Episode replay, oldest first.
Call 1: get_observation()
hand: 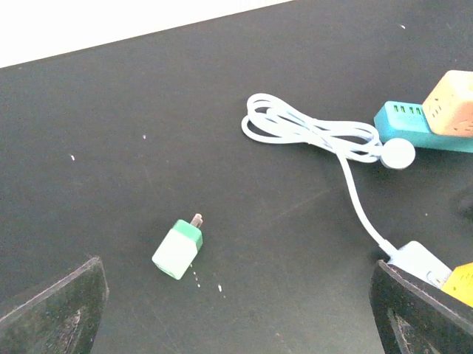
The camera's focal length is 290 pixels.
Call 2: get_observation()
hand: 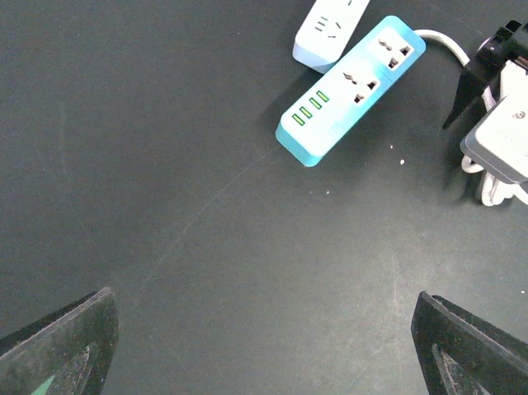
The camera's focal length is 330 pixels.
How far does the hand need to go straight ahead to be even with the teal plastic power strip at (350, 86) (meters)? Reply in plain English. Close to 0.230 m.
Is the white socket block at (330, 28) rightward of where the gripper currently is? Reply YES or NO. YES
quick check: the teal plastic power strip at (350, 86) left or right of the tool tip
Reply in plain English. Right, judging by the image.
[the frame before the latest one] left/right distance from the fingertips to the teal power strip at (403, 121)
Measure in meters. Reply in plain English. Approximately 0.210 m to the right.
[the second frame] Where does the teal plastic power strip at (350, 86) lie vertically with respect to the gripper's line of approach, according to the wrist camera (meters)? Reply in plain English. The teal plastic power strip at (350, 86) is 0.039 m up.
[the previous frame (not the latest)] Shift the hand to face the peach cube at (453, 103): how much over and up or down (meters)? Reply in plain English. Move 0.244 m to the right and 0.008 m up.
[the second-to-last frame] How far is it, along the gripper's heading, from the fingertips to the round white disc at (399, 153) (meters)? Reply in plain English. It's 0.257 m.
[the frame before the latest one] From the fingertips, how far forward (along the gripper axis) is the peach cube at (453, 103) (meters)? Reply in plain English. The peach cube at (453, 103) is 0.266 m ahead.
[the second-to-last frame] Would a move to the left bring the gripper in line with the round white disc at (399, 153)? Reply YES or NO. NO
